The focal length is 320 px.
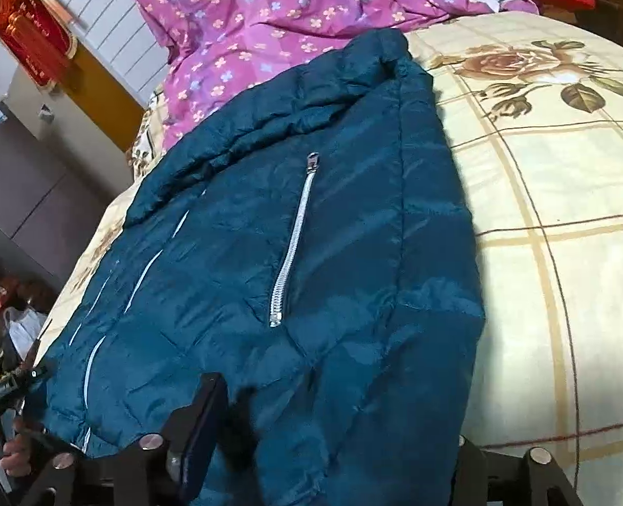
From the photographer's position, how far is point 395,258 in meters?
0.13

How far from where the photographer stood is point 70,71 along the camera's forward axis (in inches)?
44.93

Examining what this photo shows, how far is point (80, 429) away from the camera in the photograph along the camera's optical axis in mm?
176

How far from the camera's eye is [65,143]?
1552 millimetres

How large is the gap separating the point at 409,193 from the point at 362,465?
128mm

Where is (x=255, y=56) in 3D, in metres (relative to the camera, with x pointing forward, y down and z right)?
(0.886, -0.657, -0.170)

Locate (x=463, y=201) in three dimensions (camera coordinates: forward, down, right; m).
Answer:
(0.140, -0.027, 0.073)

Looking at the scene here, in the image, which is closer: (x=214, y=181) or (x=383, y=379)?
(x=383, y=379)

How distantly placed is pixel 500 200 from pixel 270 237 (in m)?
0.14

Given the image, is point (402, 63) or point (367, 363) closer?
point (367, 363)

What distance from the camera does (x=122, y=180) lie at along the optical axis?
1.78 meters

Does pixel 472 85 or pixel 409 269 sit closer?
pixel 409 269

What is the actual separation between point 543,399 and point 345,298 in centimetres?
9.0

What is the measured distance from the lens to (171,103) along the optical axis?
928mm

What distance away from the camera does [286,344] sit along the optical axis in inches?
5.01

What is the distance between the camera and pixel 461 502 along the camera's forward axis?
0.156 ft

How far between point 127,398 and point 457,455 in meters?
0.17
